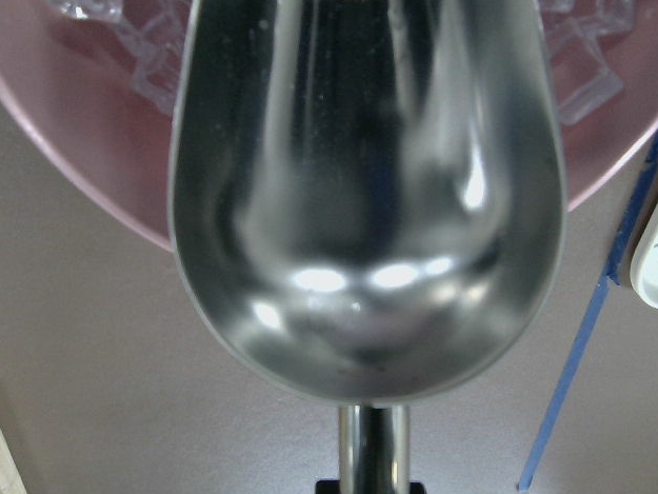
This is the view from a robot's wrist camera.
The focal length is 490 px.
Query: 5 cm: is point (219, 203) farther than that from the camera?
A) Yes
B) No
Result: A)
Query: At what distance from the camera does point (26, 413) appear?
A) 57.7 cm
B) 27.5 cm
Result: B)
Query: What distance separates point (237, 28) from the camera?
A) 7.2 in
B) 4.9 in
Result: B)
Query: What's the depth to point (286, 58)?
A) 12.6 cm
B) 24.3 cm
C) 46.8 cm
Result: A)
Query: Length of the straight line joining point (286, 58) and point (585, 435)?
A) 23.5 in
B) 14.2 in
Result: B)
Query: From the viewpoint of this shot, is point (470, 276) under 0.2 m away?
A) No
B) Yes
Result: B)
